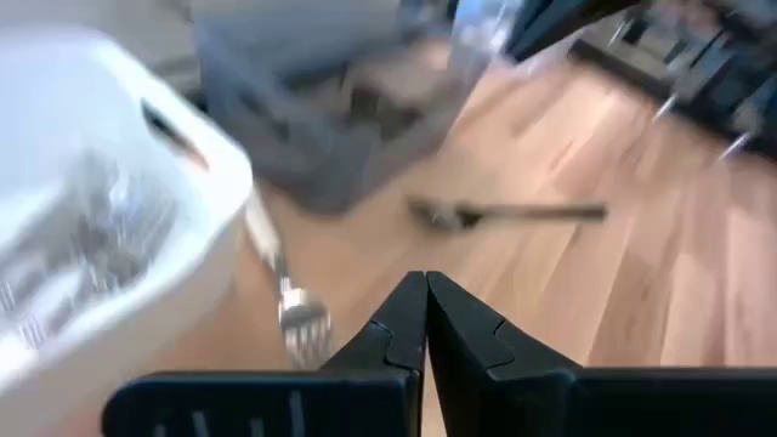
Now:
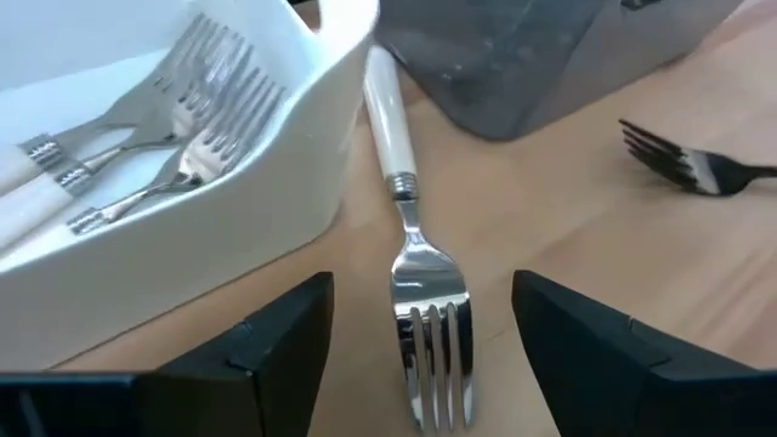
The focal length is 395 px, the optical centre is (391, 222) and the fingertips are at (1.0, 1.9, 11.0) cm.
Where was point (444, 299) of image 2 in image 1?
[315, 321]
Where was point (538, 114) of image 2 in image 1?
[353, 196]
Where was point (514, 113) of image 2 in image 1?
[338, 198]
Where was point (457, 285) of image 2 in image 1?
[319, 312]
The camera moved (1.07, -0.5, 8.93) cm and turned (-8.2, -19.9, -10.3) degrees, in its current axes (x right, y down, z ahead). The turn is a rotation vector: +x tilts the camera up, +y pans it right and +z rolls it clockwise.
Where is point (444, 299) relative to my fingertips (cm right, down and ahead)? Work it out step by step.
Match in image 1: (315, 321)
Lens distortion: small
Without the rotation = (315, 321) rotated by (8.2, 19.9, 10.3) degrees = (442, 259)
Parallax in y = 259 − 299 = -40 px
Pixels from centre = 259 − 222 = 37 px
Depth = (focal length × move down − pixels from centre × move ahead) / parallax = (395 × (-0.5) − 37 × 8.93) / (-40) = (-197.5 − 330.41) / (-40) = -527.91 / (-40) = 13.2 cm
Right of the camera = (x − centre x) × depth / focal length = (444 − 391) × 13.2 / 395 = 1.8 cm
Down from the camera = (y − centre y) × depth / focal length = (299 − 222) × 13.2 / 395 = 2.6 cm
Offset = (right, down, depth) − fingertips = (1.8, 2.6, 13.2) − (1.0, 1.9, 11.0) = (0.8, 0.7, 2.2) cm
Would closing now pinch that exact spot? no
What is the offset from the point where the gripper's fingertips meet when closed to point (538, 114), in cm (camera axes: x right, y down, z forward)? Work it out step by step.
Match in image 1: (353, 196)
Lens distortion: small
Without the rotation = (353, 196) rotated by (8.2, 19.9, 10.3) degrees = (504, 142)
Parallax in x = 504 − 538 = -34 px
Pixels from centre = 504 − 391 = 113 px
Depth = (focal length × move right − pixels from centre × move ahead) / parallax = (395 × 1.07 − 113 × 8.93) / (-34) = (422.65 − 1009.09) / (-34) = -586.44 / (-34) = 17.2 cm
Right of the camera = (x − centre x) × depth / focal length = (538 − 391) × 17.2 / 395 = 6.4 cm
Down from the camera = (y − centre y) × depth / focal length = (114 − 222) × 17.2 / 395 = -4.7 cm
Offset = (right, down, depth) − fingertips = (6.4, -4.7, 17.2) − (1.0, 1.9, 11.0) = (5.4, -6.6, 6.2) cm
Would closing now pinch that exact spot? no
